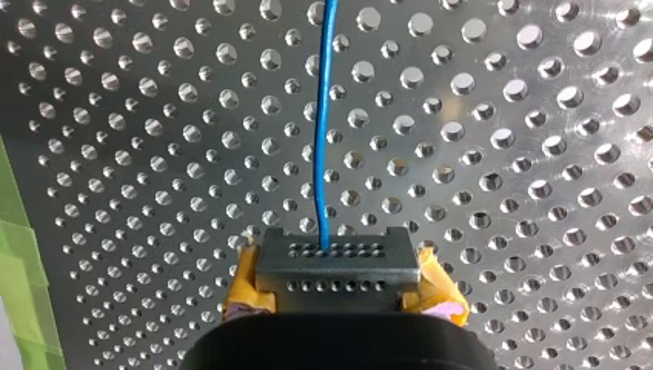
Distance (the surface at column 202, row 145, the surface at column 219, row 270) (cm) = 7.7
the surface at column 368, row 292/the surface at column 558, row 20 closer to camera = surface at column 368, row 292
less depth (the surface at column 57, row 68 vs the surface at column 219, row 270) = surface at column 57, row 68
